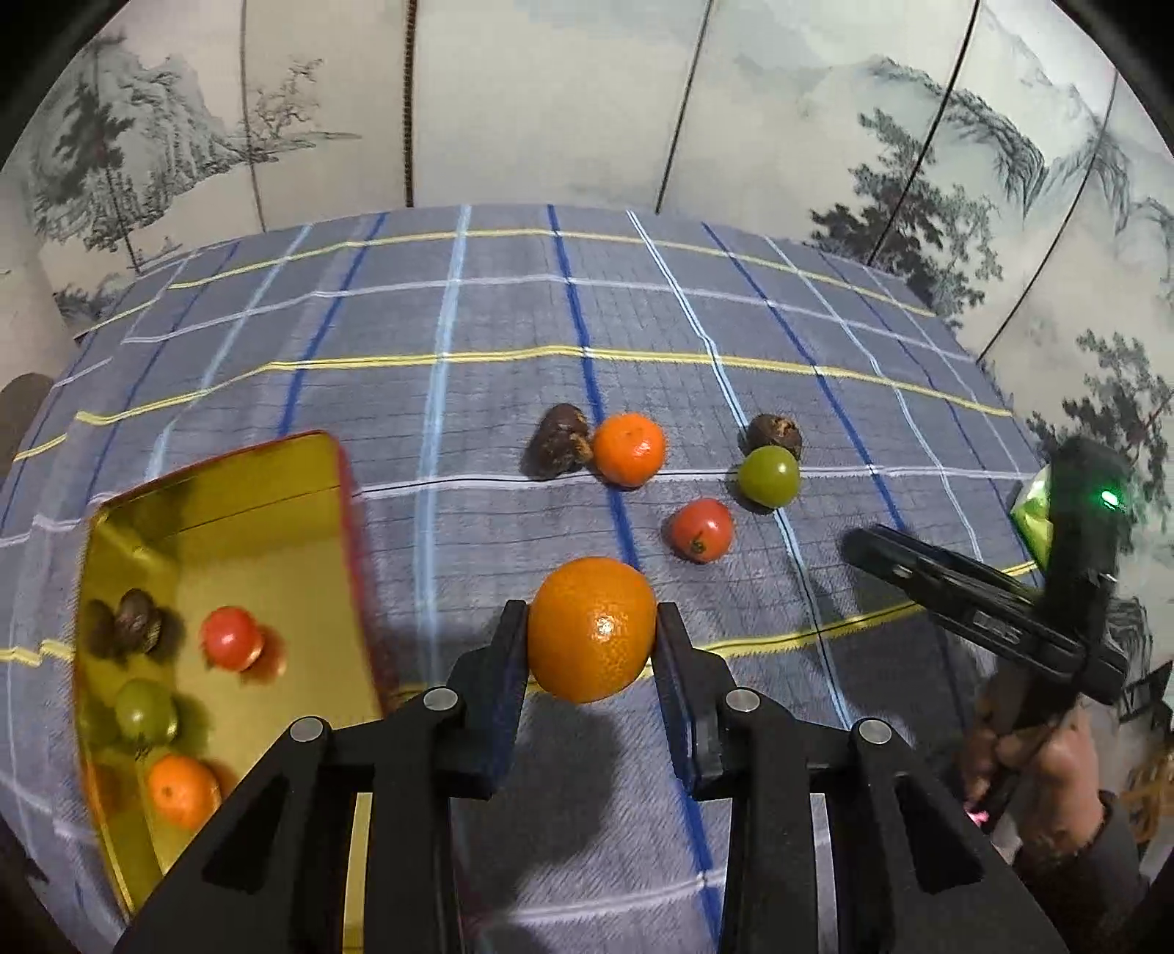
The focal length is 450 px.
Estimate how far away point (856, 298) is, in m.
0.490
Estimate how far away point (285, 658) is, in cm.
17.1
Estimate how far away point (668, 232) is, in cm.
48.0
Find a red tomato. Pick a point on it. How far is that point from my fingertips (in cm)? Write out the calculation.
Where the fingertips would meet: at (587, 613), depth: about 13.1 cm
Red tomato: at (703, 525), depth: about 21.7 cm
Ahead = object depth - fingertip depth = 21.7 - 13.1 = 8.6 cm
Right of the fingertips: about 5.7 cm
Down from the fingertips: about -2.1 cm
Total distance = sqrt(ahead^2 + right^2 + down^2) = sqrt(8.6^2 + 5.7^2 + (-2.1)^2) = 10.5 cm
